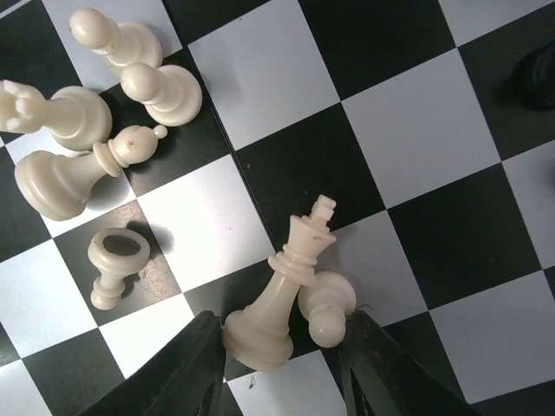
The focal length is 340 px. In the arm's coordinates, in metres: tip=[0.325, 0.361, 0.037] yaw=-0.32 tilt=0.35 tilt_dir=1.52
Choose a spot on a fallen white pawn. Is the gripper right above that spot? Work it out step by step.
Fallen white pawn: at (329, 307)
Going straight down, the gripper lands at: (281, 327)
Offset right in the image ≈ 0.012 m
Offset up in the image ≈ 0.011 m
Image right, in the arm's axes = (cos(yaw), sin(yaw)) = (cos(-0.32), sin(-0.32)) = (0.949, -0.315)
Image up, in the arm's axes = (-sin(yaw), cos(yaw)) = (0.315, 0.949)
Move = offset right * image right + offset up * image up = 0.012 * (0.949, -0.315) + 0.011 * (0.315, 0.949) = (0.015, 0.007) m
Goal = tip + move = (0.325, 0.361) + (0.015, 0.007) = (0.340, 0.368) m
Distance to move = sqrt(0.015^2 + 0.007^2) = 0.017 m
Lined up (within 0.02 m)? 0.017 < 0.02, so yes
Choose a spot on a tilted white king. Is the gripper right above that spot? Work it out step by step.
Tilted white king: at (286, 299)
Going straight down, the gripper lands at: (281, 327)
Offset right in the image ≈ 0.002 m
Offset up in the image ≈ 0.012 m
Image right, in the arm's axes = (cos(yaw), sin(yaw)) = (cos(-0.32), sin(-0.32)) = (0.949, -0.315)
Image up, in the arm's axes = (-sin(yaw), cos(yaw)) = (0.315, 0.949)
Move = offset right * image right + offset up * image up = 0.002 * (0.949, -0.315) + 0.012 * (0.315, 0.949) = (0.006, 0.011) m
Goal = tip + move = (0.325, 0.361) + (0.006, 0.011) = (0.331, 0.372) m
Distance to move = sqrt(0.006^2 + 0.011^2) = 0.013 m
Lined up (within 0.02 m)? 0.013 < 0.02, so yes
